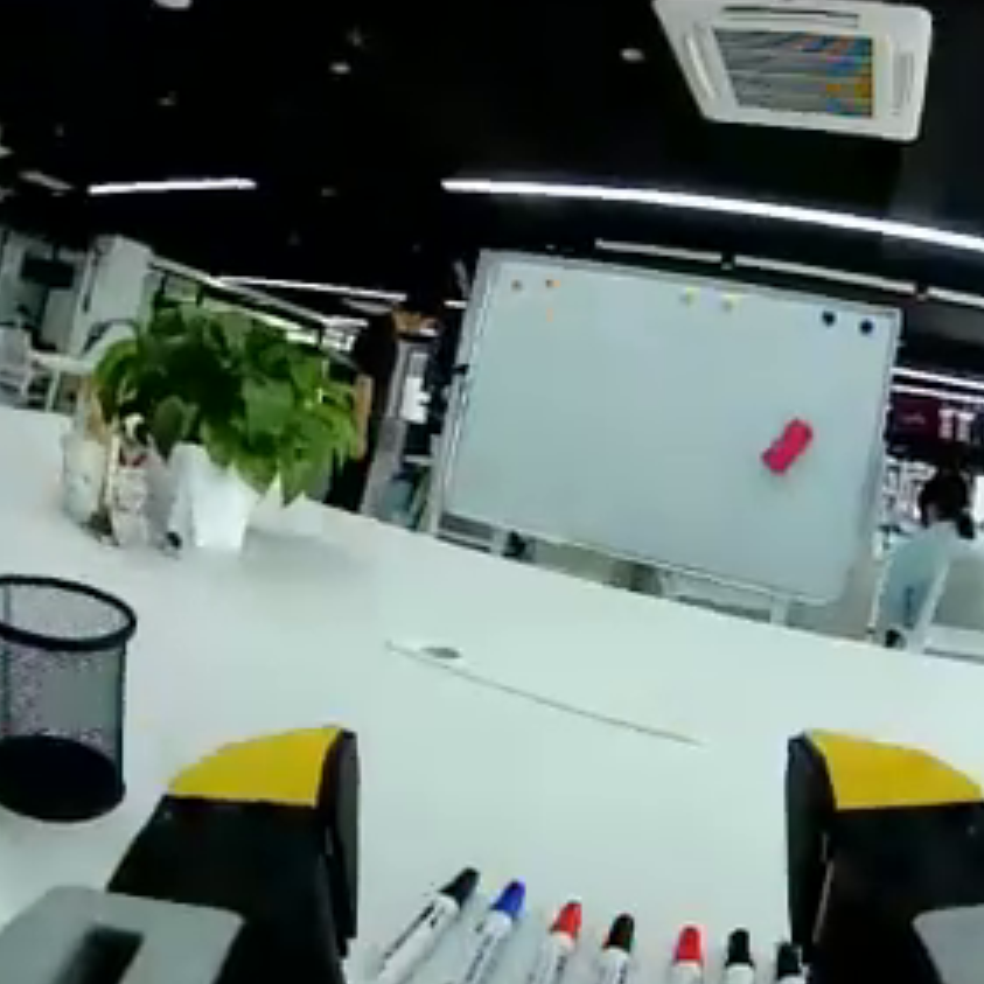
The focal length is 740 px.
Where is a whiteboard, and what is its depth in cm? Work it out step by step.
Location: (625, 393)
Edges: (640, 558), (694, 276)
Span in pixels = √((694 − 640)² + (558 − 276)²) = 287 px
True span ≈ 59.5 cm
Depth = focal length × true span / span in pixels = 740 × 59.5 / 287 = 153.4 cm
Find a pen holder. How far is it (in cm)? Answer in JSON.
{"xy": [50, 646], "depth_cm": 24.7}
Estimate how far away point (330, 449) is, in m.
0.915
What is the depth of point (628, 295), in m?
1.554
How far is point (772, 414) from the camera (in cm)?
141.5
